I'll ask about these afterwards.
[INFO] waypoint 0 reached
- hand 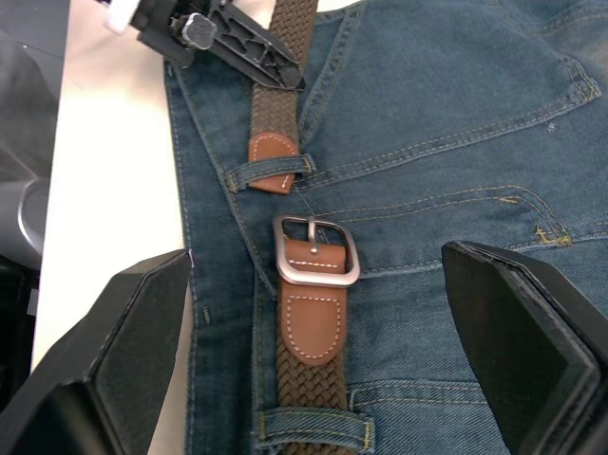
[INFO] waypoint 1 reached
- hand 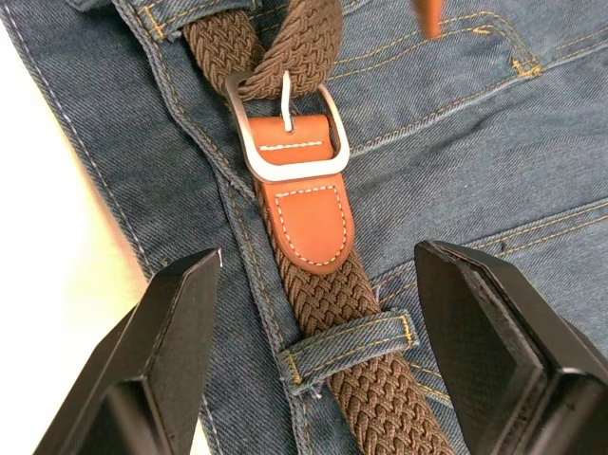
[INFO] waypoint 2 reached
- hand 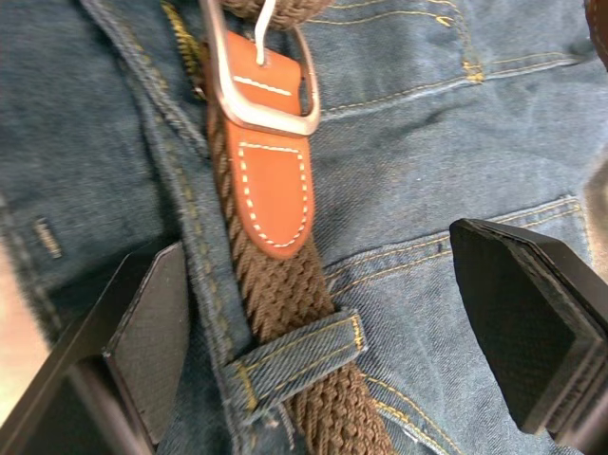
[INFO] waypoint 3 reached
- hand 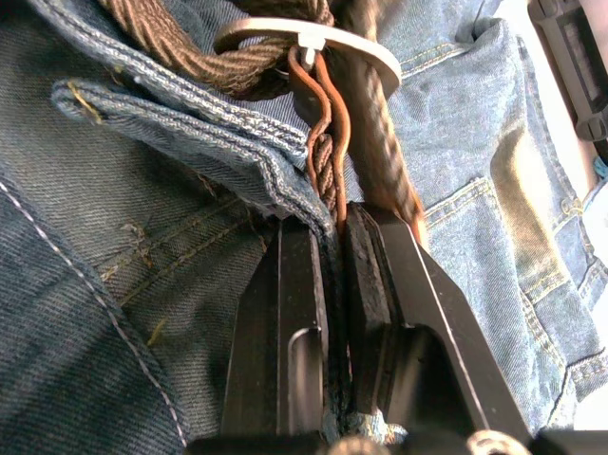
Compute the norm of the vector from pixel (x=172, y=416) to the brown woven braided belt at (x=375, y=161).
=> roughly 3.2 inches
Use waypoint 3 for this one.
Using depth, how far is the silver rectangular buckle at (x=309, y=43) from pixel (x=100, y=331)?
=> roughly 3.3 inches
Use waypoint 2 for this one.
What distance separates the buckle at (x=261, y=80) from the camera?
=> Roughly 4.0 inches from the viewpoint.
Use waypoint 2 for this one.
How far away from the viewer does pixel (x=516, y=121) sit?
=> Somewhere near 7.9 inches.
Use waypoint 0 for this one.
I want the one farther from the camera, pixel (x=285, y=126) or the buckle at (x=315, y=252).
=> Pixel (x=285, y=126), it's more distant.
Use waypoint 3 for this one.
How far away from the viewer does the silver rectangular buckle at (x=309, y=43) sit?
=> Around 3.2 inches.
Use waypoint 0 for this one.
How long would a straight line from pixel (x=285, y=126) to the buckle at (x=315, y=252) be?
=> ~3.1 inches
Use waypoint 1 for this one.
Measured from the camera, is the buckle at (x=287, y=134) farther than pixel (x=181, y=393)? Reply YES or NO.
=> YES
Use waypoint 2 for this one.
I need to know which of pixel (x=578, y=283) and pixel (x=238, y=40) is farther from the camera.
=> Looks like pixel (x=238, y=40).
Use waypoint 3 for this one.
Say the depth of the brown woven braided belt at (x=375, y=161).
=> Somewhere near 3.5 inches.
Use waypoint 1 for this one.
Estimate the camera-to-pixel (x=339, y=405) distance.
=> The camera is 4.6 inches from pixel (x=339, y=405).
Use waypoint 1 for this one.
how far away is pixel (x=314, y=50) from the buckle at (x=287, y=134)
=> That's roughly 1.3 inches.
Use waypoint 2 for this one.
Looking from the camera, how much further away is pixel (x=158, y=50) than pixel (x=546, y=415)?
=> The gap is 1.3 inches.
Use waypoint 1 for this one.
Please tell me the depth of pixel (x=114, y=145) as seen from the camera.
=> I'd estimate 5.2 inches.
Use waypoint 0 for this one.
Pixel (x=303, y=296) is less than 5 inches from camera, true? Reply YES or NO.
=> NO
